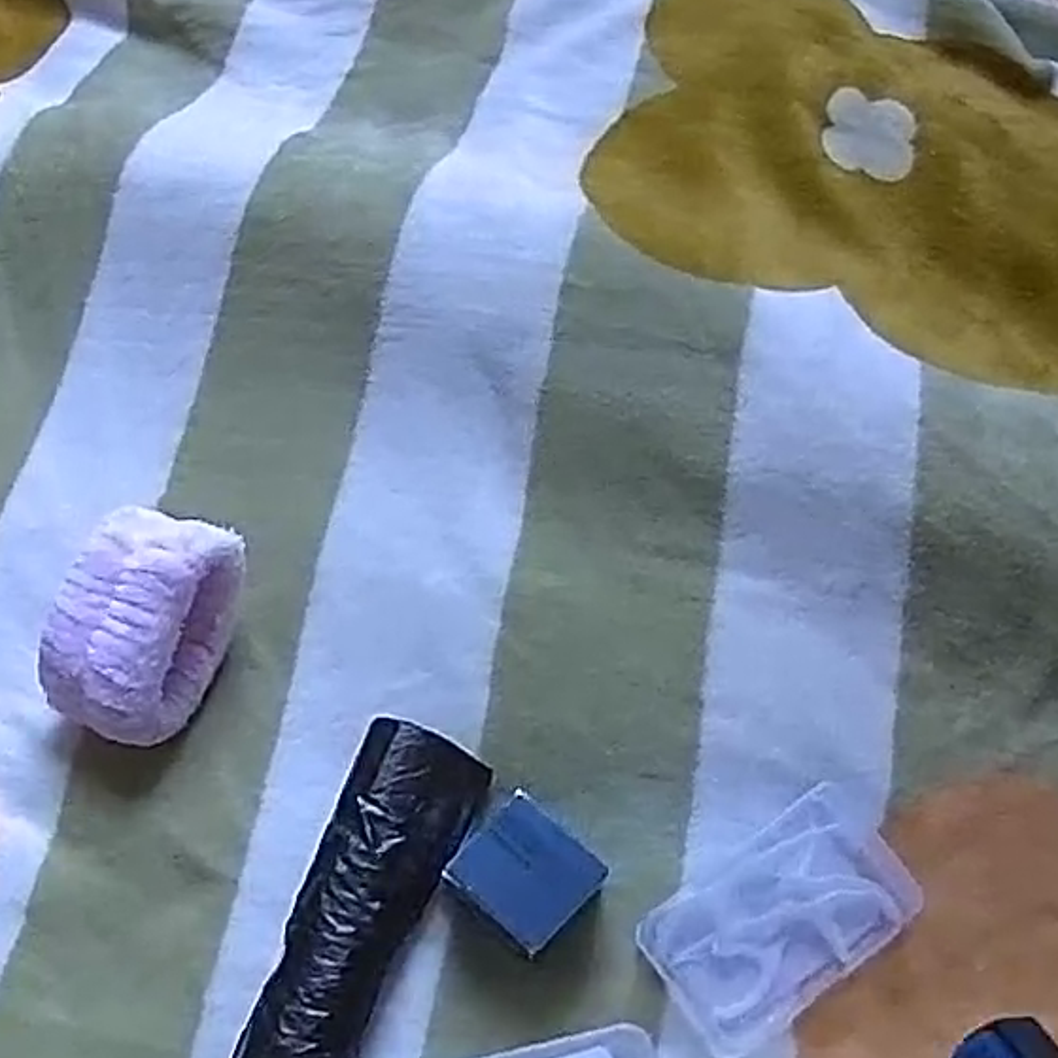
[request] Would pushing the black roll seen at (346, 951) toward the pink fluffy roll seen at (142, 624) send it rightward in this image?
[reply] No.
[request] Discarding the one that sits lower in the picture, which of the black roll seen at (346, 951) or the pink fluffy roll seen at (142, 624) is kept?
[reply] The pink fluffy roll.
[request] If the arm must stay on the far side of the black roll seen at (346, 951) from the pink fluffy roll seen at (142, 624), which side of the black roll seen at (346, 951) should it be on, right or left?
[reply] Right.
